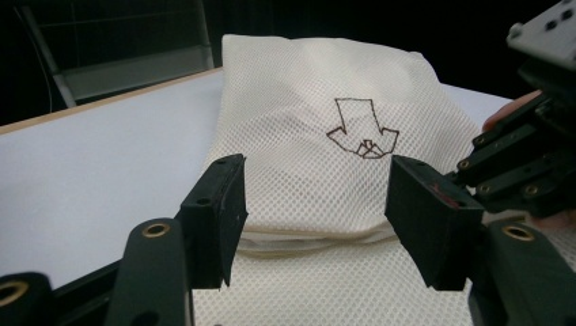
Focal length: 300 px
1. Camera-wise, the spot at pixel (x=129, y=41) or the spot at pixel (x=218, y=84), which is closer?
the spot at pixel (x=218, y=84)
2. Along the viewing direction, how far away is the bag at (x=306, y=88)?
about 27.9 cm
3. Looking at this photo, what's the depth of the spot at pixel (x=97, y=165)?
about 29.9 cm
